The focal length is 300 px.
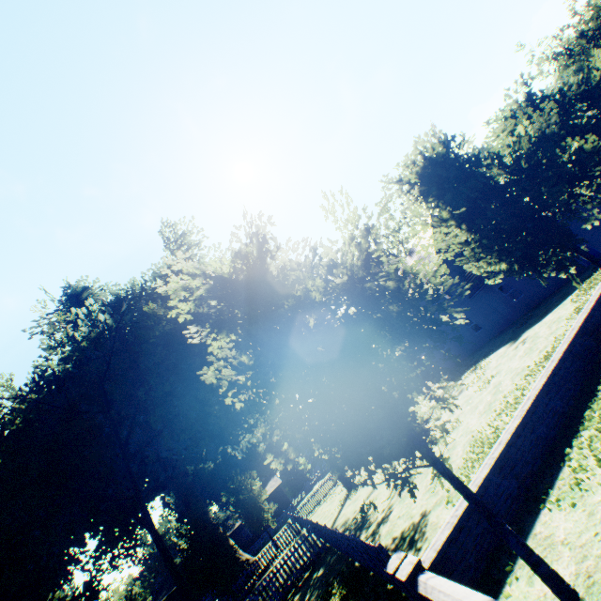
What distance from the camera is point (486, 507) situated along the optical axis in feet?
14.2

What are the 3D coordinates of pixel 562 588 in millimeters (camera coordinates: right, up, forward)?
(3352, -3689, 3852)

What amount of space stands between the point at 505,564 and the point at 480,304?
22.7 metres

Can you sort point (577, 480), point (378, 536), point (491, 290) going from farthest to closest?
point (491, 290) > point (378, 536) > point (577, 480)

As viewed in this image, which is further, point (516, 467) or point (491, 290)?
point (491, 290)

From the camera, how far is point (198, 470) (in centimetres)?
5653

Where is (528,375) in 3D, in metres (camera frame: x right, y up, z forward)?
(8.67, -2.84, 11.44)

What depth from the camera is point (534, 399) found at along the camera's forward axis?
7.30 m

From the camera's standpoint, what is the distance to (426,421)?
5.39m

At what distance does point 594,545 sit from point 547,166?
8.16 meters

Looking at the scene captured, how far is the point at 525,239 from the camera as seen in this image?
8047 millimetres

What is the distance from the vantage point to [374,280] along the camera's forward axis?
4.87 metres

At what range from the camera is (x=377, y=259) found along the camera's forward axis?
4.81 meters

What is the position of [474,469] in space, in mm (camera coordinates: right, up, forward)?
(5149, -4983, 8883)

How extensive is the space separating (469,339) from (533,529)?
81.0ft

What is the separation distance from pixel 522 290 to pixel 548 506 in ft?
65.6

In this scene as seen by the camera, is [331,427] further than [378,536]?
No

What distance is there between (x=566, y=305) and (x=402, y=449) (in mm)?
15723

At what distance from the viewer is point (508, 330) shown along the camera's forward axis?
2214cm

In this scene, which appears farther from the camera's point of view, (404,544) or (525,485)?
(404,544)

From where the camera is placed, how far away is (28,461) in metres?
15.0

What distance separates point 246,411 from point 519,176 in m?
9.30

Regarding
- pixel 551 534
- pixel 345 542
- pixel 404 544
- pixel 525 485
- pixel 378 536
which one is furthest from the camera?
pixel 378 536
